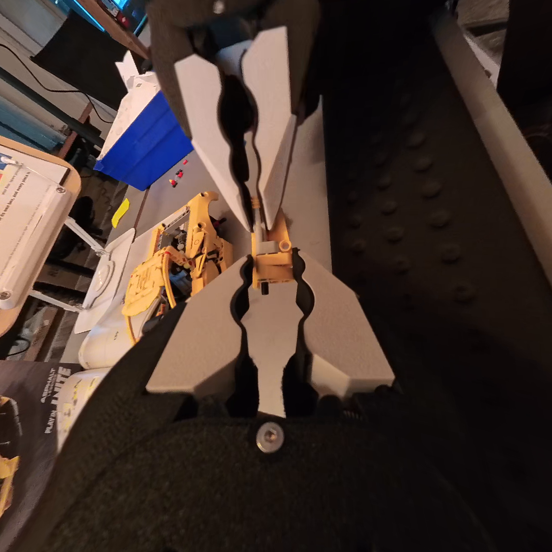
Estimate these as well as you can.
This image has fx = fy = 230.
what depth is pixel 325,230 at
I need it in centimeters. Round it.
21 cm

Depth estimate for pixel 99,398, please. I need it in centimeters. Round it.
6 cm

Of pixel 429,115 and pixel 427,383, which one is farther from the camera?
pixel 429,115

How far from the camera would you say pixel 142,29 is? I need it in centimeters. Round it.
388 cm

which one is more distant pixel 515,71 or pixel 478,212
pixel 515,71

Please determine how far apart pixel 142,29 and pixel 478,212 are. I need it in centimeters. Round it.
603 cm

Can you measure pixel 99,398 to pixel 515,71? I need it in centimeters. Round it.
33 cm

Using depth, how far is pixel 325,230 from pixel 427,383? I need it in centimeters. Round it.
16 cm

